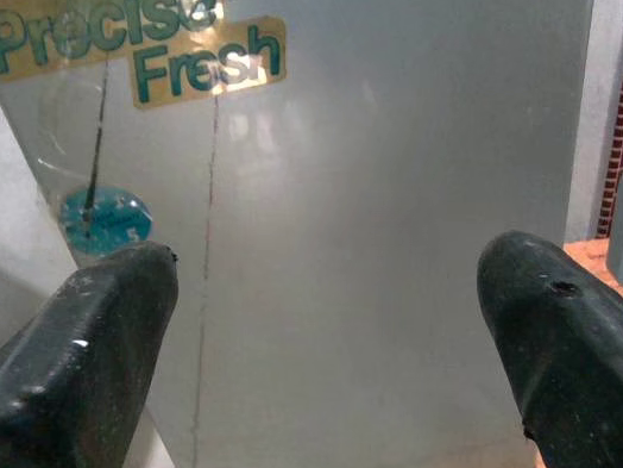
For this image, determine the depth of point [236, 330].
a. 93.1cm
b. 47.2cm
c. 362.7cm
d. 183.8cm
b. 47.2cm
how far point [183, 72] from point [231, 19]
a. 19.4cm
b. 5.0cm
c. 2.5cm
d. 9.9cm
b. 5.0cm
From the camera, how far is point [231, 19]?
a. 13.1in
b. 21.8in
a. 13.1in
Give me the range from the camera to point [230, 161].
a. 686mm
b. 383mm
b. 383mm
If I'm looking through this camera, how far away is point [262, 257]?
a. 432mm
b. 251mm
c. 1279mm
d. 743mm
a. 432mm
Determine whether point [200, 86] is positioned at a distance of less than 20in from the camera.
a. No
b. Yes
b. Yes
